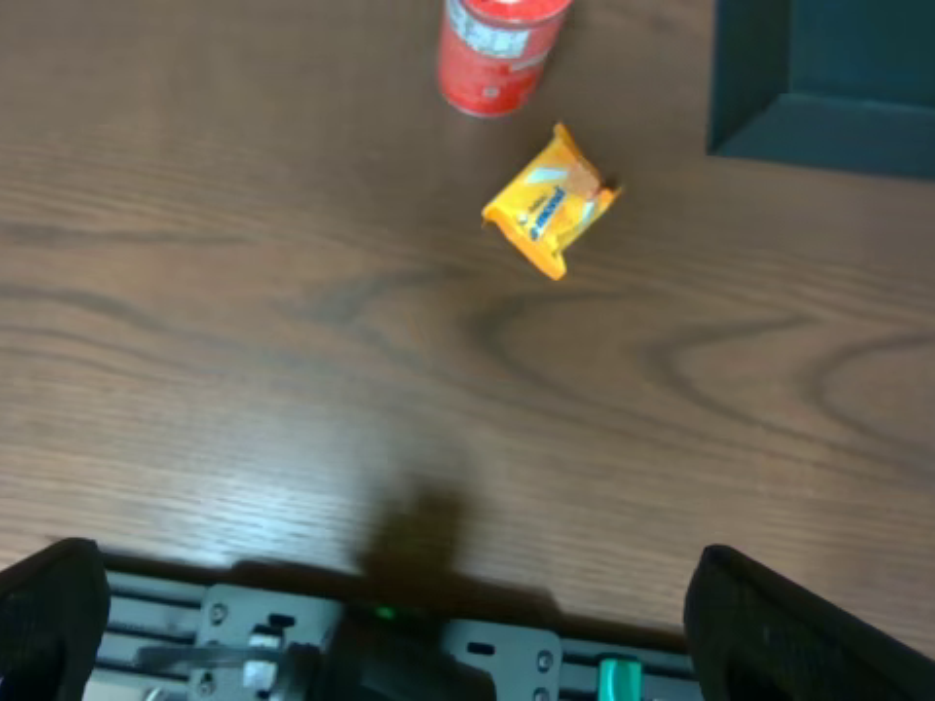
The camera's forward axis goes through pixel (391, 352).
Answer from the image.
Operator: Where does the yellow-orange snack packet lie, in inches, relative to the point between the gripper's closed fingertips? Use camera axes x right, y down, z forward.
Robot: (3.9, -5.0, 11.0)
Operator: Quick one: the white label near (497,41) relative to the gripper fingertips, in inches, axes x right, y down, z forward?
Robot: (2.2, -7.7, 9.2)
